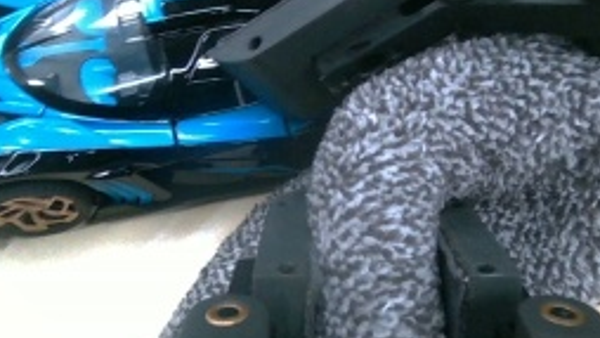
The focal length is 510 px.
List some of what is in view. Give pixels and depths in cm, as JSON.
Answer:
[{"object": "grey knitted sock", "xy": [551, 143], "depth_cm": 7.5}]

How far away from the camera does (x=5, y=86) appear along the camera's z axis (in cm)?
11.0

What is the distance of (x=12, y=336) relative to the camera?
10.6 centimetres

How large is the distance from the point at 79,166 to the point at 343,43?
2.25 inches

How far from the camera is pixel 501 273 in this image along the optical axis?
63mm

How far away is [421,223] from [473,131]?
0.016 m

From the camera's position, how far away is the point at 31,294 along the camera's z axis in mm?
111

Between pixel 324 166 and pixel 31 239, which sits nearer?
pixel 324 166

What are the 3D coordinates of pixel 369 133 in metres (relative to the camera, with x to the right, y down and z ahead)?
(0.010, -0.005, 0.075)

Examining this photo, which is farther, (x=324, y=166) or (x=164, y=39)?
(x=164, y=39)

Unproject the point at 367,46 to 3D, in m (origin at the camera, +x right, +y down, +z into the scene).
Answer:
(0.012, -0.021, 0.091)

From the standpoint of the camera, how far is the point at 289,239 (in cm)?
7.7

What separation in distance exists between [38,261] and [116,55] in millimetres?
49

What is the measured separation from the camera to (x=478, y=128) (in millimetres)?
75

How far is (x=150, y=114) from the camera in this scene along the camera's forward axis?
0.360ft

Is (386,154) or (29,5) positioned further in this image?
(29,5)

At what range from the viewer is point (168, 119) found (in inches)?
4.33

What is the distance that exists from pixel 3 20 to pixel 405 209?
103mm
